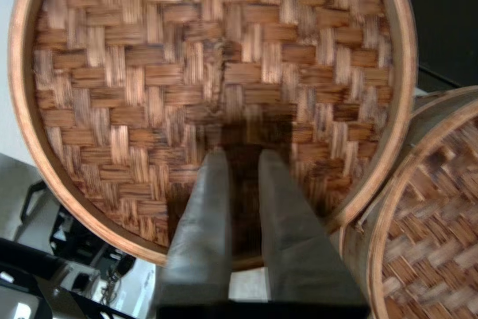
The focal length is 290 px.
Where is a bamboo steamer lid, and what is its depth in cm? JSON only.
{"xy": [154, 81], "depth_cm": 18.9}
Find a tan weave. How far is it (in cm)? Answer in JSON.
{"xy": [441, 277], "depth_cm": 22.9}
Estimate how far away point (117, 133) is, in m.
0.195
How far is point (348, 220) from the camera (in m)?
0.207
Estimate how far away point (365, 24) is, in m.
0.193
